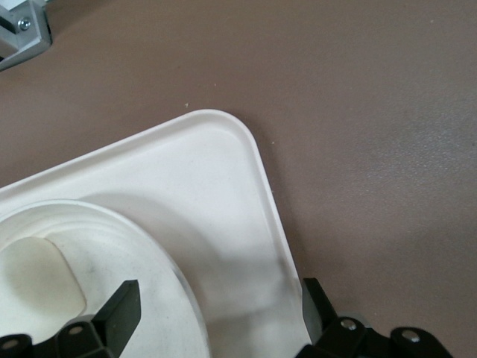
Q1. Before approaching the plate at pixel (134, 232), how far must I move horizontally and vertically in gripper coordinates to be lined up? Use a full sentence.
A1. The in-plane displacement from the gripper axis to the plate at pixel (134, 232) amounts to 5 cm to the left and 3 cm up.

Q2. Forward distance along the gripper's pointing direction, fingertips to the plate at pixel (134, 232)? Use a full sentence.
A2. The along-axis distance from the fingertips to the plate at pixel (134, 232) works out to 1 cm.

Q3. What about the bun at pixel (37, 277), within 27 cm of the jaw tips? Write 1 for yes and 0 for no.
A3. 1

